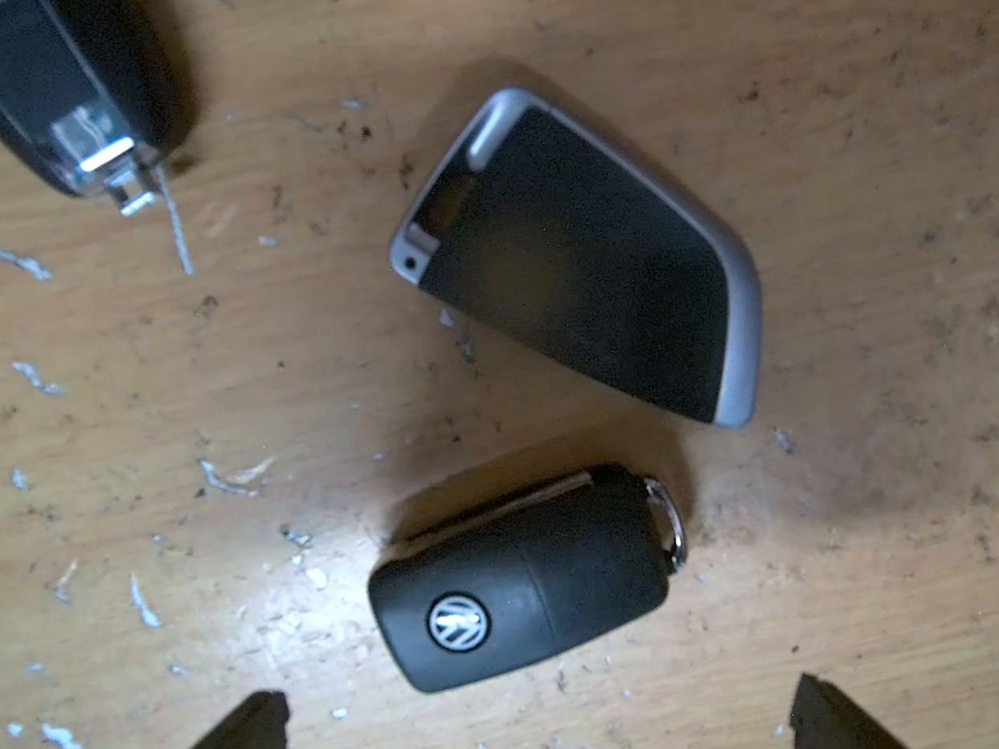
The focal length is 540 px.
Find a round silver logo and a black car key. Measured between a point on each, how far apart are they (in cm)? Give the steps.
Round silver logo: pixel (457, 619), depth: about 11.2 cm
Black car key: pixel (547, 566), depth: about 11.0 cm
Gap in the image plane: about 2.2 cm
Depth gap = 11.2 - 11.0 = 0.2 cm
Straight-line distance = sqrt(gap in the image plane^2 + depth gap^2) = sqrt(2.2^2 + 0.2^2) = 2.2 cm
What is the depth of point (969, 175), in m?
0.108
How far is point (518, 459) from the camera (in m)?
0.121
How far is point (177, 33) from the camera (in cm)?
10.1
